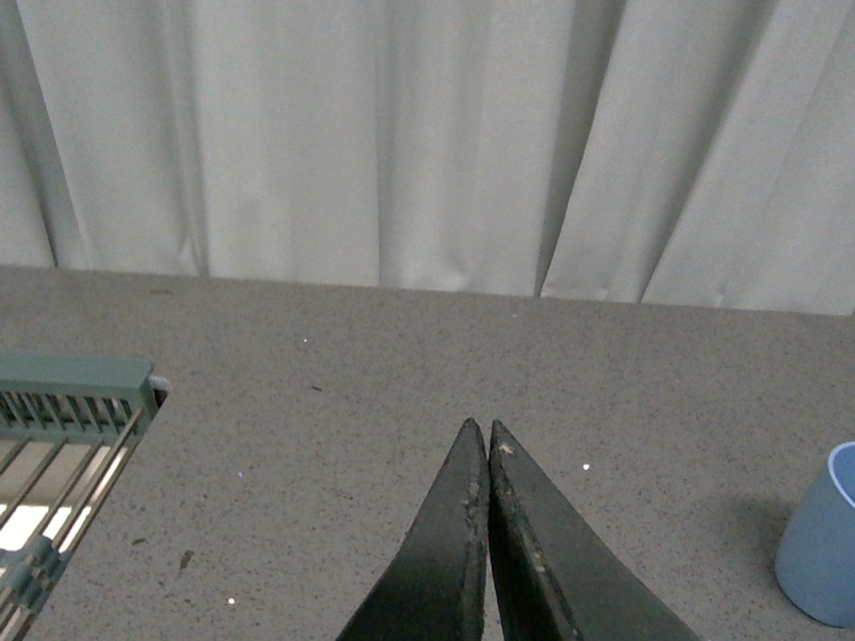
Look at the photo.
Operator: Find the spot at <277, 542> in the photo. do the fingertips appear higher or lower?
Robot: Higher
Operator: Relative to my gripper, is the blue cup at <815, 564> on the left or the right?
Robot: Right
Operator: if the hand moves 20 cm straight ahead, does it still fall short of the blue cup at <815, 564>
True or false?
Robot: False
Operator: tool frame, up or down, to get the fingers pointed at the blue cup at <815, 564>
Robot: Down
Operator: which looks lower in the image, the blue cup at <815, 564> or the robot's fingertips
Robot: The blue cup at <815, 564>
